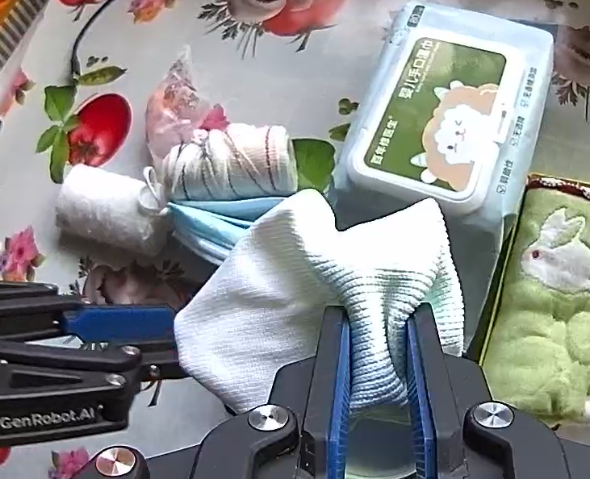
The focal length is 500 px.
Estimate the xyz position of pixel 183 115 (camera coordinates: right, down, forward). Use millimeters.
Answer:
(-72, -77, 304)

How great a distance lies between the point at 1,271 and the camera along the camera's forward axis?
0.36 metres

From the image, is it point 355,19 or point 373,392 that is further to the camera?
point 355,19

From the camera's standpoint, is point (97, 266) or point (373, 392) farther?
point (97, 266)

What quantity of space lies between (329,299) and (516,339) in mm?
113

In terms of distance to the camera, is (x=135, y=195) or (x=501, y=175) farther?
(x=135, y=195)

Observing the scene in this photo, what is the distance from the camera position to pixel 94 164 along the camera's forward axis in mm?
360

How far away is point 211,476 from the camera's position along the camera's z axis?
0.230 ft

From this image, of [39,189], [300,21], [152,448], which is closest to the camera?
[152,448]

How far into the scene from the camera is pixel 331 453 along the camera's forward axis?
0.250ft

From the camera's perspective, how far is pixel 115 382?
15.6 centimetres

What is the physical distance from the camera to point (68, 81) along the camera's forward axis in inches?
15.83

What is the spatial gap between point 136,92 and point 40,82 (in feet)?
0.42

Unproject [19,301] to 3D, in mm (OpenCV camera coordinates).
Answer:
(-132, 32, 210)

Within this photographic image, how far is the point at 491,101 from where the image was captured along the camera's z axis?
210mm

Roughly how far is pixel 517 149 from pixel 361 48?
155 millimetres

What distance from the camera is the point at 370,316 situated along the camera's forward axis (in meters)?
0.12

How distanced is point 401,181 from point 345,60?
0.15 meters

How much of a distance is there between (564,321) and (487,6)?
0.752 ft

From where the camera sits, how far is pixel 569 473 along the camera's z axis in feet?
0.20

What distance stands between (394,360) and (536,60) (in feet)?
0.59

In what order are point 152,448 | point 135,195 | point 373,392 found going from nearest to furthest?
point 373,392 → point 152,448 → point 135,195

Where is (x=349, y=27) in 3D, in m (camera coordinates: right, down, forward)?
(0.036, -0.149, 0.327)
